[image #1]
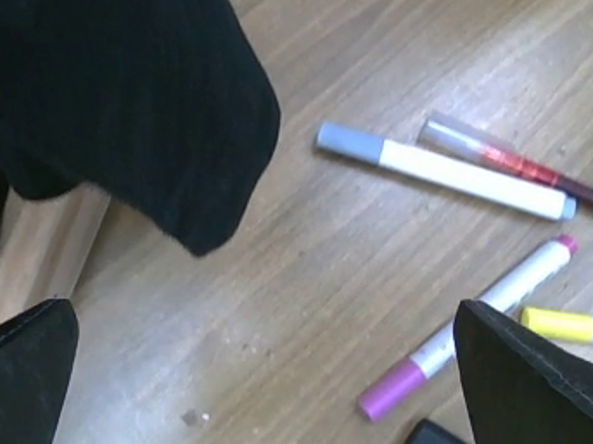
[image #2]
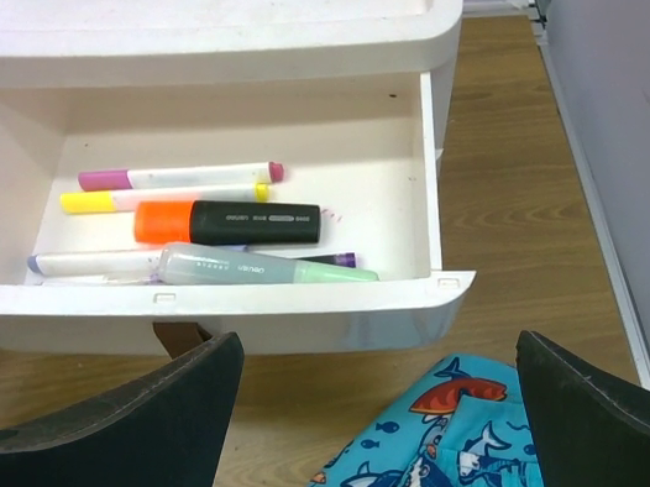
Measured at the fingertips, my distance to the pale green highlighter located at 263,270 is 12.7 cm.
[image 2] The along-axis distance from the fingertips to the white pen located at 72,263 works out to 10.2 cm.
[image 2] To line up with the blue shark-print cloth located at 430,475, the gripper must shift right.
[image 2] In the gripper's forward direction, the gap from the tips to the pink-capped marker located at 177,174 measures 15.8 cm.
